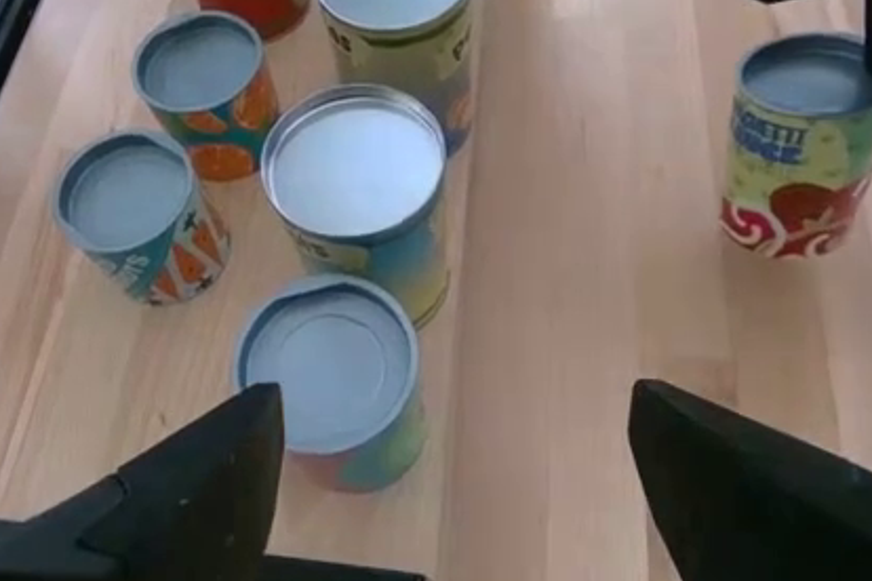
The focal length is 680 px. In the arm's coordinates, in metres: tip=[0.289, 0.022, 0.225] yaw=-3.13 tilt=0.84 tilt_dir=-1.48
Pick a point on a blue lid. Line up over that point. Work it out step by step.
Blue lid: at (329, 337)
Where the gripper would land: (469, 574)
Gap right in the picture ≈ -0.046 m
Gap up in the picture ≈ 0.067 m
Picture right, in the arm's axes = (cos(yaw), sin(yaw)) = (cos(-3.13), sin(-3.13)) = (-1.000, -0.012)
Picture up, in the arm's axes = (-sin(yaw), cos(yaw)) = (0.012, -1.000)
Move = gap right · picture right + gap up · picture up = -0.046 · (-1.000, -0.012) + 0.067 · (0.012, -1.000) = (0.047, -0.066) m
New position = tip + move = (0.289, 0.022) + (0.047, -0.066) = (0.336, -0.044) m
Distance to move = √(0.047² + (-0.066)²) = 0.081 m
Lined up already (within 0.02 m)? 0.081 ≥ 0.02, so no
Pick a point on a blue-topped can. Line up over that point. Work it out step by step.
Blue-topped can: at (137, 219)
Where the gripper would land: (469, 574)
Gap right in the picture ≈ -0.140 m
Gap up in the picture ≈ 0.138 m
Picture right, in the arm's axes = (cos(yaw), sin(yaw)) = (cos(-3.13), sin(-3.13)) = (-1.000, -0.012)
Picture up, in the arm's axes = (-sin(yaw), cos(yaw)) = (0.012, -1.000)
Move = gap right · picture right + gap up · picture up = -0.140 · (-1.000, -0.012) + 0.138 · (0.012, -1.000) = (0.142, -0.136) m
New position = tip + move = (0.289, 0.022) + (0.142, -0.136) = (0.431, -0.114) m
Distance to move = √(0.142² + (-0.136)²) = 0.197 m
Lined up already (within 0.02 m)? 0.197 ≥ 0.02, so no
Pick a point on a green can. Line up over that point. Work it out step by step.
Green can: at (811, 112)
Where the gripper would land: (469, 574)
Gap right in the picture ≈ 0.149 m
Gap up in the picture ≈ 0.165 m
Picture right, in the arm's axes = (cos(yaw), sin(yaw)) = (cos(-3.13), sin(-3.13)) = (-1.000, -0.012)
Picture up, in the arm's axes = (-sin(yaw), cos(yaw)) = (0.012, -1.000)
Move = gap right · picture right + gap up · picture up = 0.149 · (-1.000, -0.012) + 0.165 · (0.012, -1.000) = (-0.147, -0.167) m
New position = tip + move = (0.289, 0.022) + (-0.147, -0.167) = (0.142, -0.145) m
Distance to move = √((-0.147)² + (-0.167)²) = 0.222 m
Lined up already (within 0.02 m)? 0.222 ≥ 0.02, so no
